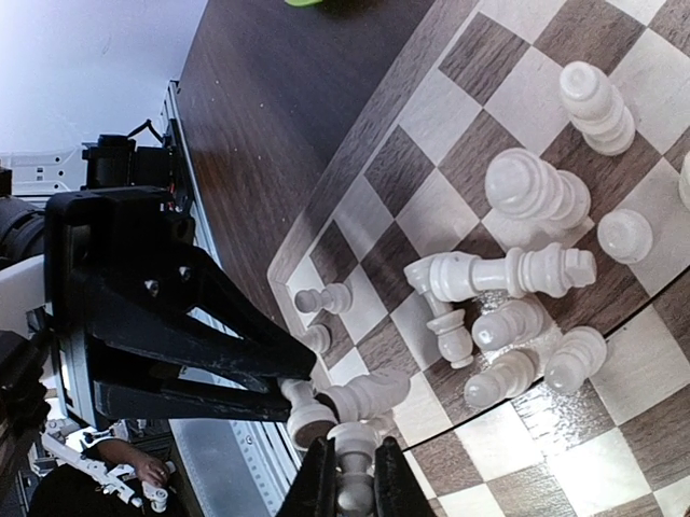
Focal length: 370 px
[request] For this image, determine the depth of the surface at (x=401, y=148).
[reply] Roughly 154 mm.
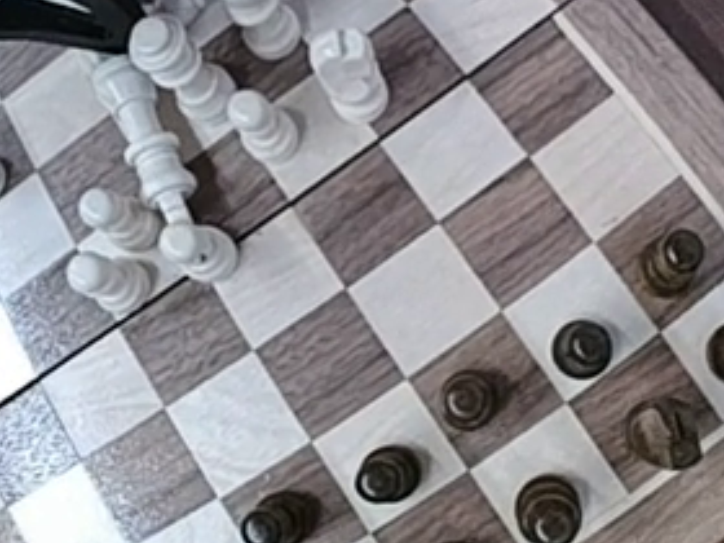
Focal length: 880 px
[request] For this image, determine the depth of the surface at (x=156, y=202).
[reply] Roughly 249 mm.
